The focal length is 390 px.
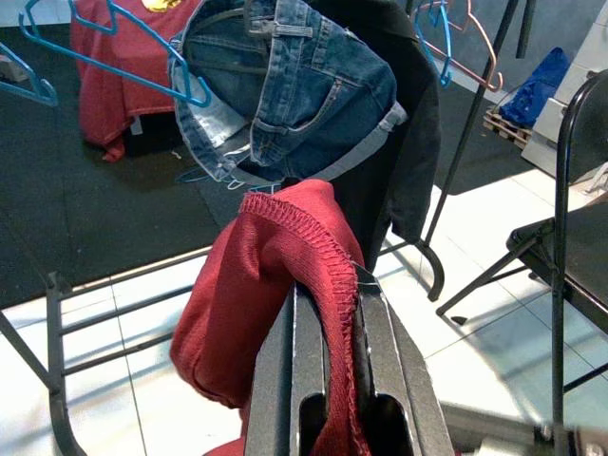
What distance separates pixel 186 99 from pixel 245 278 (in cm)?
53.3

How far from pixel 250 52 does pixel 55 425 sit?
77.3 centimetres

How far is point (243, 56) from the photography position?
1.940ft

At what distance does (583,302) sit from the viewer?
77.0cm

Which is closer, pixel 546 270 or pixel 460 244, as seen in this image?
pixel 546 270

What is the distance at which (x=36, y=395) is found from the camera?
0.867 metres

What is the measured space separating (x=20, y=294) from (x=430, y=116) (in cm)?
112.6

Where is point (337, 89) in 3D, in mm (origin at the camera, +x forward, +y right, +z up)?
(547, 41, 193)

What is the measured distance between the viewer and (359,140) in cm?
59.9

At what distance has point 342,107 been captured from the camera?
0.566 metres

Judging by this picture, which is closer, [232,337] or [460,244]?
[232,337]

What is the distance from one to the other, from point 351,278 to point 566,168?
81.1 cm

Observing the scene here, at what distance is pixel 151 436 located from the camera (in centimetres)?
82.7

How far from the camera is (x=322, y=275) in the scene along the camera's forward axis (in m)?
0.080

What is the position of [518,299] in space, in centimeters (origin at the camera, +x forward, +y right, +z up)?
(120.5, 65.4, -22.9)

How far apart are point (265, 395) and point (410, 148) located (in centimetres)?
58.6

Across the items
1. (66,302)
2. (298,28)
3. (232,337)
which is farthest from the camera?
(66,302)

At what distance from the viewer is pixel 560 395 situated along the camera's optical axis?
0.843 meters

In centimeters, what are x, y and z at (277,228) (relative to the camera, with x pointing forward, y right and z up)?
(9.2, -0.7, 0.0)

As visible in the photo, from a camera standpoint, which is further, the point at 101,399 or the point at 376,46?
the point at 101,399

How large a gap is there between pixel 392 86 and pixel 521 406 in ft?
2.833

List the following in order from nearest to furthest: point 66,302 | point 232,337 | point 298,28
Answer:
point 232,337 → point 298,28 → point 66,302

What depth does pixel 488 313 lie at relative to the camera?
3.790 ft
